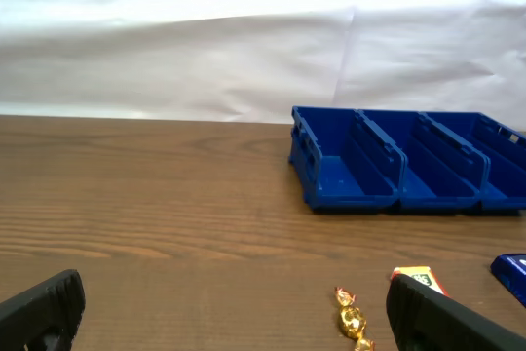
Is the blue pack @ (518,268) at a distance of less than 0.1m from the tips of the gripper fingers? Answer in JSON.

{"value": false}

